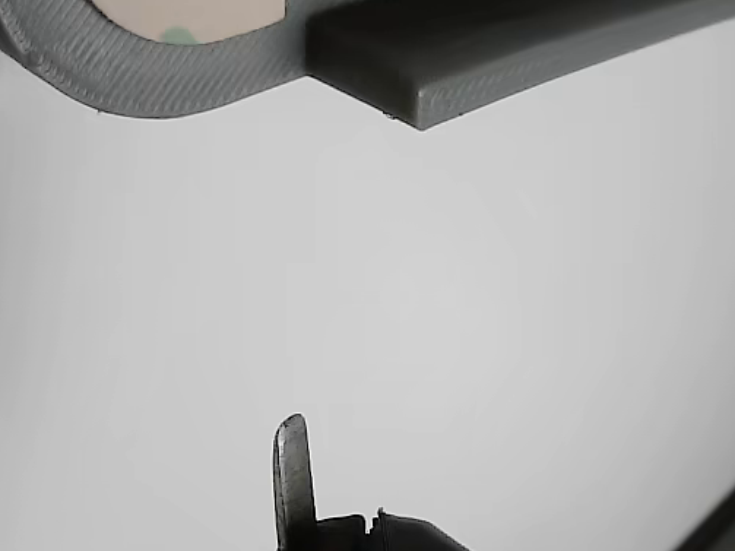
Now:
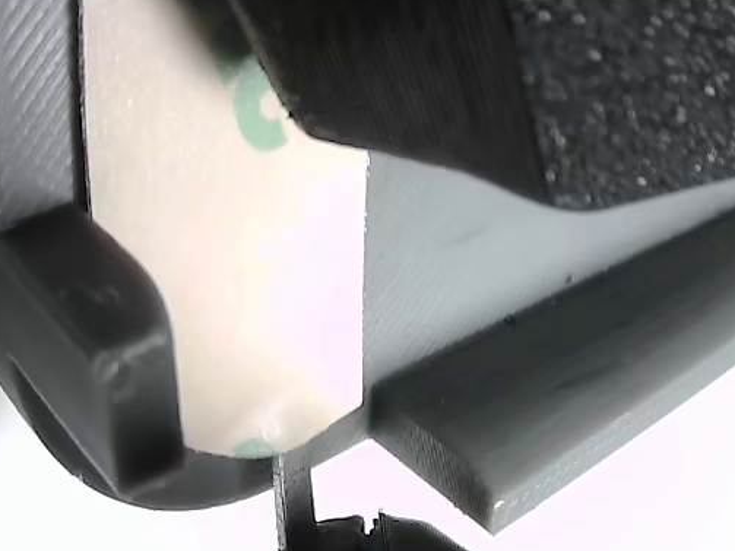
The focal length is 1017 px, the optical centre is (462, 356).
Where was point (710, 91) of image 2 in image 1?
out of view
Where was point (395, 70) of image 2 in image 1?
out of view
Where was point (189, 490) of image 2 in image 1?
[131, 92]
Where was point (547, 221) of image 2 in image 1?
out of view
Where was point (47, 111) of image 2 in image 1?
out of view
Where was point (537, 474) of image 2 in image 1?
[459, 74]
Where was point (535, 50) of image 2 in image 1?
out of view
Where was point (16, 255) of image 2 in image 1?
out of view
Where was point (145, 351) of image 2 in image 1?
out of view
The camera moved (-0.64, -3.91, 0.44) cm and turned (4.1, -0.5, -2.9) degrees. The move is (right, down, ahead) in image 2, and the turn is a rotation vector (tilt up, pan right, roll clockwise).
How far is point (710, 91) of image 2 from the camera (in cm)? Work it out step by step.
Same point in image 1: out of view, so can't triangulate
Estimated depth: about 6.2 cm
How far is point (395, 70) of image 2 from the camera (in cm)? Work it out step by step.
Same point in image 1: out of view, so can't triangulate
Estimated depth: about 6.3 cm
